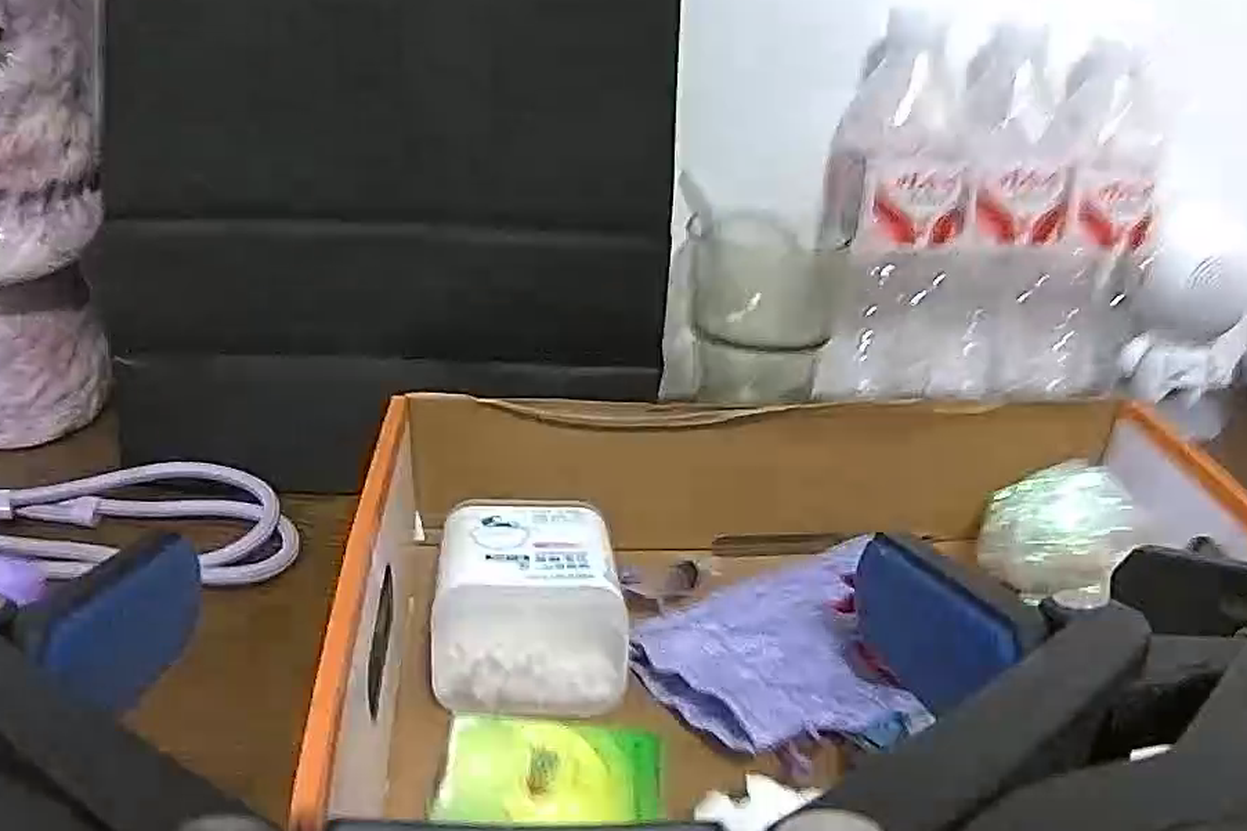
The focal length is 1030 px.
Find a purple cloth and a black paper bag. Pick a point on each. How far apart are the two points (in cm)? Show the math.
Purple cloth: at (758, 654), depth ≈ 33.9 cm
Black paper bag: at (398, 108), depth ≈ 42.5 cm
Offset across the image ≈ 24.3 cm
Depth offset = 42.5 − 33.9 = 8.6 cm
Straight-line distance = √(offset across the image² + depth offset²) = √(24.3² + 8.6²) = 25.8 cm
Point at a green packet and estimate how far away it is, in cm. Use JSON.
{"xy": [546, 768], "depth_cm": 27.6}
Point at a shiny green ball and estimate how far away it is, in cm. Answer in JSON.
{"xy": [1062, 530], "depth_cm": 35.3}
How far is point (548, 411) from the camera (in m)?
0.407
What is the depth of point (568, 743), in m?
0.286
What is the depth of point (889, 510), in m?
0.423
